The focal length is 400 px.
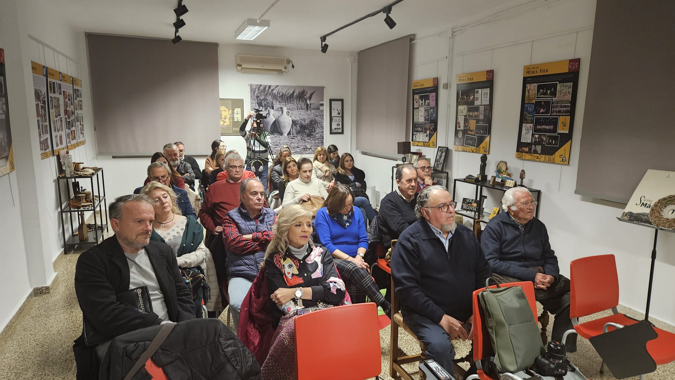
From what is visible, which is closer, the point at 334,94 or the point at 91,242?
the point at 91,242

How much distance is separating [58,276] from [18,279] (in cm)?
82

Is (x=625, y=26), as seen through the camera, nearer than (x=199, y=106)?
Yes

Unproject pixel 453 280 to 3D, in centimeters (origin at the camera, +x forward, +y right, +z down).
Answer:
(250, 72, 56)

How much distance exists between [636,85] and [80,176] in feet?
21.0

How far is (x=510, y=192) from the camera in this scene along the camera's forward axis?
3.18 meters

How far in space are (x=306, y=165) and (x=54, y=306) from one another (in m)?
2.89

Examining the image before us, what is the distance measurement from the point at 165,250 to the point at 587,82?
4233 mm

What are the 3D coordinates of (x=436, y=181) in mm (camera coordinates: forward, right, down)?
(6383, 1574, -142)

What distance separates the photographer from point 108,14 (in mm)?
5797

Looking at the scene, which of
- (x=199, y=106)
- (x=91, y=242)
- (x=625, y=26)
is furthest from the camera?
(x=199, y=106)

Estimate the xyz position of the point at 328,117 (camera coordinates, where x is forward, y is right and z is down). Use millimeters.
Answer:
(9148, -195, -1650)

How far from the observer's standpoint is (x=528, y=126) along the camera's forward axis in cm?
487

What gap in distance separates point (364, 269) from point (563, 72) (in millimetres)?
3218

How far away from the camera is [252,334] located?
2.38 metres

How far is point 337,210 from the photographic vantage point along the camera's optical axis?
347cm

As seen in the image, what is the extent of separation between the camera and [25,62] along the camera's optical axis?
392 centimetres

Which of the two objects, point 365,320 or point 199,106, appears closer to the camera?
point 365,320

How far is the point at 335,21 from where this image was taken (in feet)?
20.1

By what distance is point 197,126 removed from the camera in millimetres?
8094

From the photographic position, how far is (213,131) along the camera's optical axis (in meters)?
8.22

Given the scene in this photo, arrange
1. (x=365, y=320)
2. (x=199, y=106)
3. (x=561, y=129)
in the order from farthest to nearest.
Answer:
(x=199, y=106), (x=561, y=129), (x=365, y=320)

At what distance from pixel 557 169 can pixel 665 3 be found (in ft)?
5.94
